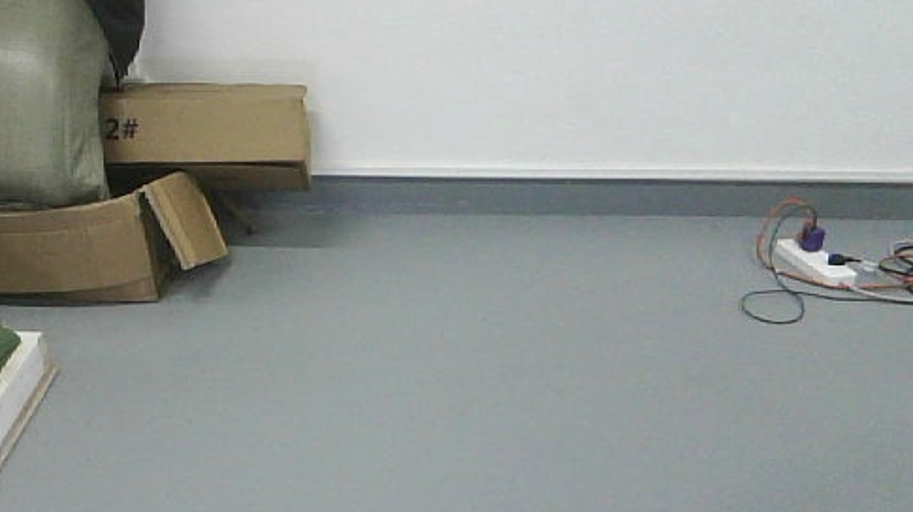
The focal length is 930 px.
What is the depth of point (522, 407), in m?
1.76
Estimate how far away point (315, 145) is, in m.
2.49
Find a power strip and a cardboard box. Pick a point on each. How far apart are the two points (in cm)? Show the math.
Power strip: pixel (810, 264), depth ~ 220.3 cm
Cardboard box: pixel (238, 136), depth ~ 218.8 cm
Offset in the image plane ~ 136.9 cm
Depth offset = 220.3 - 218.8 = 1.5 cm
Distance = sqrt(offset in the image plane**2 + depth offset**2) = sqrt(136.9**2 + 1.5**2) = 136.9 cm
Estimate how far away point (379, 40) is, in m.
2.32
